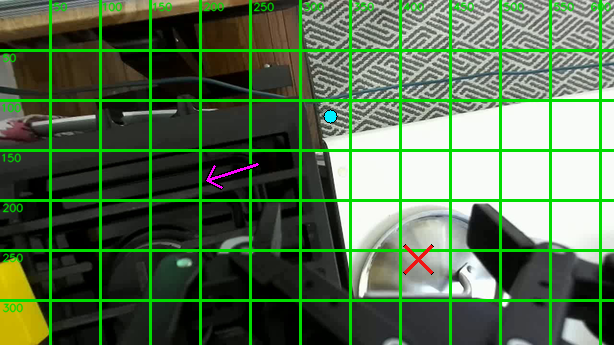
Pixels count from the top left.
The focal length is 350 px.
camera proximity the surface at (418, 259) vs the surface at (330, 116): surface at (418, 259)
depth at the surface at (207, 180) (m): 0.388
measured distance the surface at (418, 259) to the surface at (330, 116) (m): 1.015
